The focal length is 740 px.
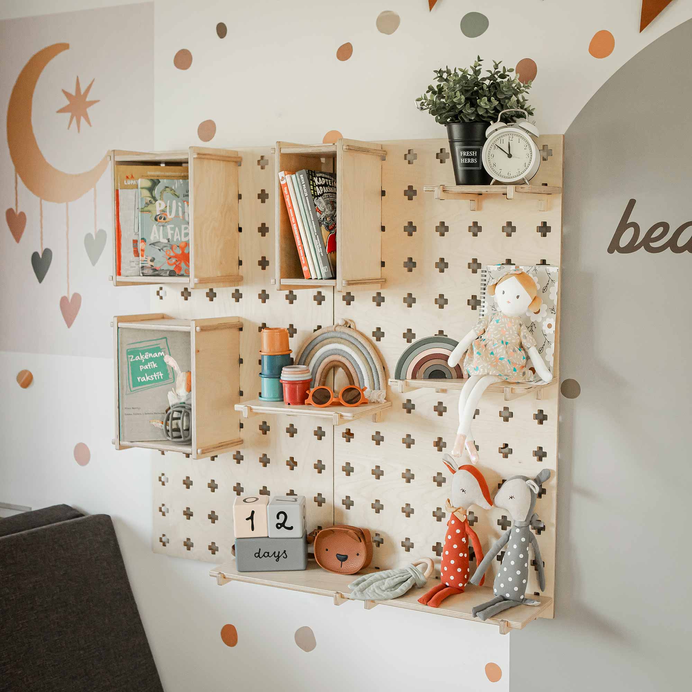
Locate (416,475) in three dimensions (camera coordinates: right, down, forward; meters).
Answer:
(0.17, 0.32, 1.84)

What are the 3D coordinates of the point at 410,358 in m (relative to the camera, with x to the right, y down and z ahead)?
(0.16, 0.03, 1.81)

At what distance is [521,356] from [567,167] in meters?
0.44

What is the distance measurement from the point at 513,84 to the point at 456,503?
0.94m

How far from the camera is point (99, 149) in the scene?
85.1 inches

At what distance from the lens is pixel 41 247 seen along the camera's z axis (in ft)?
7.48

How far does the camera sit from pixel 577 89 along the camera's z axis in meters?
1.63

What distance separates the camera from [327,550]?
6.13ft

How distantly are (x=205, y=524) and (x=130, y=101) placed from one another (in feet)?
4.01

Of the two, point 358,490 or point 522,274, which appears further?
point 358,490

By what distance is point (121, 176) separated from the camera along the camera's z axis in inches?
75.4

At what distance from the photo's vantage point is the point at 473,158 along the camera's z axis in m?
1.58

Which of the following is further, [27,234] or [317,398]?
[27,234]

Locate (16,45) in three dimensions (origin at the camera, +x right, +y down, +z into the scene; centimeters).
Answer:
(-101, -92, 227)

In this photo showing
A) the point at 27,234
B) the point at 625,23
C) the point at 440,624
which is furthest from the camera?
the point at 27,234

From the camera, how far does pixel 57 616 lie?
1985mm

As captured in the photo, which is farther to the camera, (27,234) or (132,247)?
(27,234)

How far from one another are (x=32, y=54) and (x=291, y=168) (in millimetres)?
1074

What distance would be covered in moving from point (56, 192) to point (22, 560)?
1071 mm

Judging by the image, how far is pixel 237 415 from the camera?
6.57ft

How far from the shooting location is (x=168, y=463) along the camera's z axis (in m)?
2.12

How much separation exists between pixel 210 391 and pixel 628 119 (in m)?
1.18

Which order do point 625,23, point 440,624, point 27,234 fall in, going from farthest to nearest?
point 27,234 > point 440,624 > point 625,23
